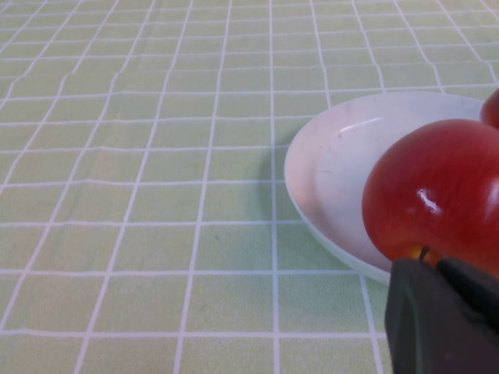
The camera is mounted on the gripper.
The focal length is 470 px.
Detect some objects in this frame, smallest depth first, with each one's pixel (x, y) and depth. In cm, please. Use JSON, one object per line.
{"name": "red apple", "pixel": [436, 188], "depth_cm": 21.6}
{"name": "red apple", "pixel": [490, 111], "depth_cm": 27.5}
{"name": "white plate", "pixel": [328, 164], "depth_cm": 33.7}

